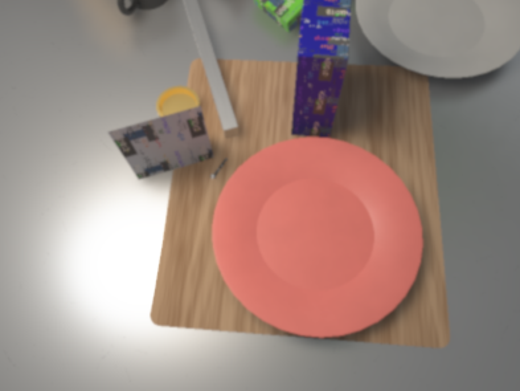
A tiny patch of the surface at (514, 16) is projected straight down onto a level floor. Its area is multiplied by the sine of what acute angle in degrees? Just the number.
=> 66
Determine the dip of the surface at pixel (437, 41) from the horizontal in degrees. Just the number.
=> 0
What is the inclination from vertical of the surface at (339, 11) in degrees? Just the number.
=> 90
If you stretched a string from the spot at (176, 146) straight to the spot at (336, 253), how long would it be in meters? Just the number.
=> 0.219
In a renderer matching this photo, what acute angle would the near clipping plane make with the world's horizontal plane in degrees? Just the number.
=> 23
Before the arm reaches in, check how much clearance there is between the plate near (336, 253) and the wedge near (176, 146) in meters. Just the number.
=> 0.039
